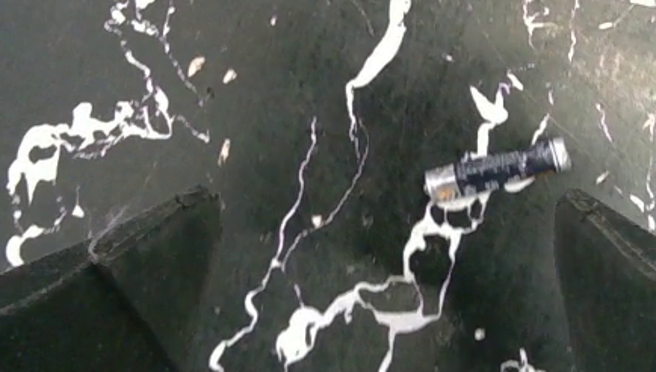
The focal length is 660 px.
The actual distance between the spot at (293, 44) and the spot at (227, 316) is close to 9.1 centimetres.
From the viewpoint of this photo, the spot at (546, 209) is 19.1 centimetres away.
Seen from the camera, of the spot at (549, 100) and the spot at (650, 342) the further one is the spot at (549, 100).
From the lens, the spot at (423, 242) is about 20.3 centimetres away.
The z-distance from the camera to the spot at (227, 316) is 22.5 centimetres.
